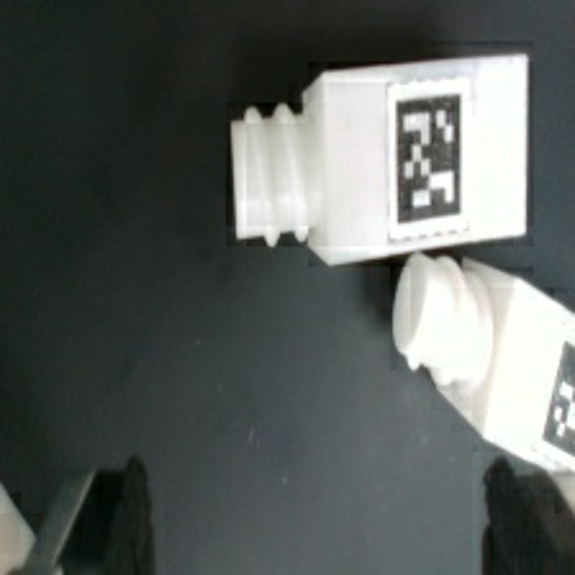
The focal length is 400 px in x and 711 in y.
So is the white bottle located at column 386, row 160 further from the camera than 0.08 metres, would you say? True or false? true
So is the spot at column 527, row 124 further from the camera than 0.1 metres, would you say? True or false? true
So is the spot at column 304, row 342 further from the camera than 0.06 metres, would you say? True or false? true
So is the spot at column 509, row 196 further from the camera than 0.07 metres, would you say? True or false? true
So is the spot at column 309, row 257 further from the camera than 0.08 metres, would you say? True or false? true
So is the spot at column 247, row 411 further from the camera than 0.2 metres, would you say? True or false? false
